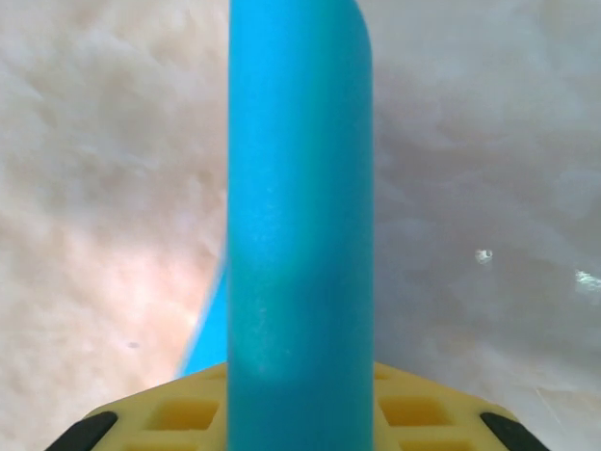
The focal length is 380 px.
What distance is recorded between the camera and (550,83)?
0.117 meters

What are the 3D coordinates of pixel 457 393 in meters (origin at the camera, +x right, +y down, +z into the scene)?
(0.029, 0.031, 0.069)

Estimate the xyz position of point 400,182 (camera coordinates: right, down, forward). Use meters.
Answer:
(0.036, -0.016, 0.138)

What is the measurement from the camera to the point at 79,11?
23.7 cm

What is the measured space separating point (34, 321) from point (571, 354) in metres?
0.298

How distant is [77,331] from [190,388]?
0.198 meters

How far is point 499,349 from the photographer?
12.1 centimetres

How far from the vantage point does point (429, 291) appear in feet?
0.433

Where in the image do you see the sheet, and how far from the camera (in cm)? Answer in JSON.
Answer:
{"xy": [298, 186], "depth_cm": 4.9}

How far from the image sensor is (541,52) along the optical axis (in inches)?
4.65

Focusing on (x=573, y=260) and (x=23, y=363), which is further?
(x=23, y=363)

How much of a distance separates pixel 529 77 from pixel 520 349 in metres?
0.086

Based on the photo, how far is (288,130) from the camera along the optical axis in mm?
49

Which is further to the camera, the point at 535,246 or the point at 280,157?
the point at 535,246

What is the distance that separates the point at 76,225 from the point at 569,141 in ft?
0.824

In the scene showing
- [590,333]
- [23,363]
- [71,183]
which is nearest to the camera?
[590,333]

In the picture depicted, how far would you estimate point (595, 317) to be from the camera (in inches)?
4.32

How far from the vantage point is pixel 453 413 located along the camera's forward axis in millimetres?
63
